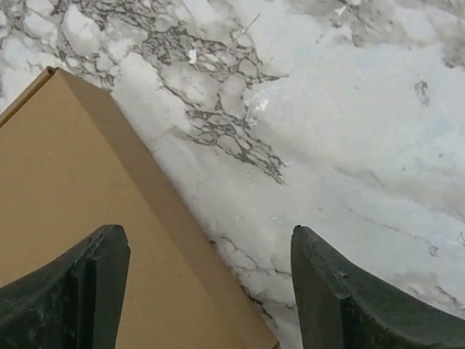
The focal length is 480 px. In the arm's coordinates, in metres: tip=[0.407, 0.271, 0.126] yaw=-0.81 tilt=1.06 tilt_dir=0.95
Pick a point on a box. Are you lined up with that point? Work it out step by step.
Box: pixel (58, 175)
Spot straight below the gripper: (283, 241)
Error right in the image: about -0.101 m
Error up in the image: about 0.033 m
Image right, in the arm's axes = (cos(yaw), sin(yaw)) = (cos(-0.81), sin(-0.81)) = (0.689, -0.724)
Image up, in the arm's axes = (-sin(yaw), cos(yaw)) = (0.724, 0.689)
Move = error right * image right + error up * image up = -0.101 * (0.689, -0.724) + 0.033 * (0.724, 0.689) = (-0.046, 0.096) m
Target = tip + move = (0.407, 0.271) + (-0.046, 0.096) = (0.361, 0.367) m
Distance to move = sqrt((-0.046)^2 + 0.096^2) = 0.106 m
Lined up (within 0.02 m)? 0.106 >= 0.02, so no
